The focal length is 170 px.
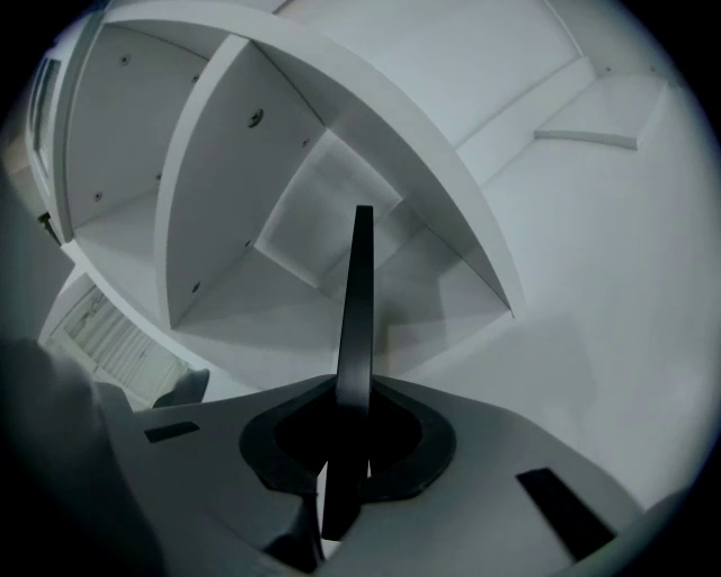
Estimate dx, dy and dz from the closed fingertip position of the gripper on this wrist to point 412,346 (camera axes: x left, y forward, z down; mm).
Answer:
(-65, 70, 11)

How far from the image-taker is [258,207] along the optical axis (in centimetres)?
21.5

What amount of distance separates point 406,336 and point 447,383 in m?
0.07

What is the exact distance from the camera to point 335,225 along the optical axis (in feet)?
1.02

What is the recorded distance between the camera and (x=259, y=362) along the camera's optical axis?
199mm

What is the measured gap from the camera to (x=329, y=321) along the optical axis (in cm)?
34.6

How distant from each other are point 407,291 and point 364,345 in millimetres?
154

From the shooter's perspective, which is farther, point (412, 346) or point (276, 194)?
point (276, 194)

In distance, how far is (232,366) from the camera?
0.17 meters

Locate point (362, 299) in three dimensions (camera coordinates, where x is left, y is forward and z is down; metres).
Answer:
(-0.002, 0.102, 0.007)

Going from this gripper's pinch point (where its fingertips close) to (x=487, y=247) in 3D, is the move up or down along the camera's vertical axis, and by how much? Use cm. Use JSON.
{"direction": "up", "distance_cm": 7.6}

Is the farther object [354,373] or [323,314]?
[323,314]

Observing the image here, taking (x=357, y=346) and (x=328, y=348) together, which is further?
(x=328, y=348)

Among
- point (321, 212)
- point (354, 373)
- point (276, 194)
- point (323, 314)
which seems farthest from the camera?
point (323, 314)

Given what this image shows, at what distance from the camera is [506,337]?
10.9cm

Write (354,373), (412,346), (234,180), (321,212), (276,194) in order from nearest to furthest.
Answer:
(354,373) < (234,180) < (412,346) < (276,194) < (321,212)

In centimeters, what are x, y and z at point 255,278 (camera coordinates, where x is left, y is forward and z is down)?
(18.8, 27.9, -1.7)

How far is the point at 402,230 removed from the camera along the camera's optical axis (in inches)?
11.81

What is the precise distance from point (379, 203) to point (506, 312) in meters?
0.25

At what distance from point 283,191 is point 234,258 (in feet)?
0.48

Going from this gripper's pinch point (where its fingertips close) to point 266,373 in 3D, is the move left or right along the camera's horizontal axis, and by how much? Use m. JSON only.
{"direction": "left", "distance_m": 0.117}

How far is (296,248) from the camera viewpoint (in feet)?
1.11

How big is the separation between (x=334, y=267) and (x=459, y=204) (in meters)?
0.31

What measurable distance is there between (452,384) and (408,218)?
26.4cm

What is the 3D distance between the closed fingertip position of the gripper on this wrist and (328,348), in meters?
0.21

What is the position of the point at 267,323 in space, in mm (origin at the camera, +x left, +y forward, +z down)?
(144, 244, 56)

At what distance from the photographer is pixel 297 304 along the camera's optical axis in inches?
12.46
